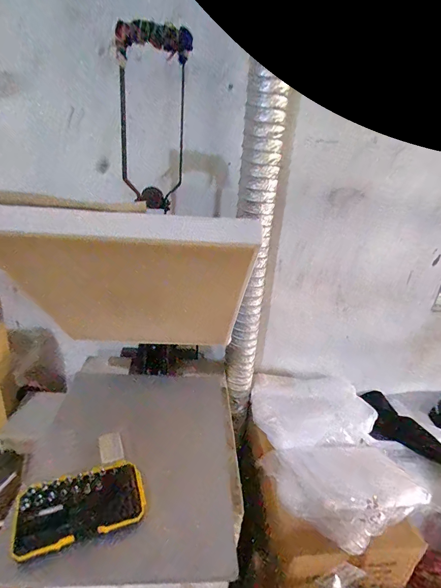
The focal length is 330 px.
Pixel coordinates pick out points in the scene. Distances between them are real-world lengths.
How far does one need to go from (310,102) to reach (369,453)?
1055 millimetres

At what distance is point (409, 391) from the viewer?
147.4 centimetres

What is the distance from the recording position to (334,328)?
1.23 metres

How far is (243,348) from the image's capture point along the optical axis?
1101mm

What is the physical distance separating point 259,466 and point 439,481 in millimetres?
654

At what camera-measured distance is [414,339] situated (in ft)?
4.37

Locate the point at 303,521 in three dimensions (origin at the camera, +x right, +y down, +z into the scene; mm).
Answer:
(237, 653, 945)

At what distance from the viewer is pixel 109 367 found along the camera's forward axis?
112.6 centimetres

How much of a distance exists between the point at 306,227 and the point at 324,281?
0.21 m

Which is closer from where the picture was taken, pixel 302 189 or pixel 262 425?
pixel 302 189

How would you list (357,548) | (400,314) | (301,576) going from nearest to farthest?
1. (357,548)
2. (301,576)
3. (400,314)

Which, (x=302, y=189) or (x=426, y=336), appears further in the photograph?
(x=426, y=336)

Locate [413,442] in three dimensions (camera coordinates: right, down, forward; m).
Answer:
(0.745, 0.573, 1.271)

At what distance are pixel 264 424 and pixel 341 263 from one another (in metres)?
0.61

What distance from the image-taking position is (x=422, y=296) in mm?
1240

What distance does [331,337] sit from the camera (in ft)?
4.07

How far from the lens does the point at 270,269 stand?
1.14m

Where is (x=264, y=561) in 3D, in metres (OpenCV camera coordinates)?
(0.122, 0.744, 0.918)

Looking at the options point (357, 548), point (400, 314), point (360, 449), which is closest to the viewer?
point (357, 548)

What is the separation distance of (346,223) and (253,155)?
16.17 inches

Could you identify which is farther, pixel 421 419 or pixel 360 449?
pixel 421 419

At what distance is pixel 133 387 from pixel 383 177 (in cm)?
97.8

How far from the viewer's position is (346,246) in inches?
43.40
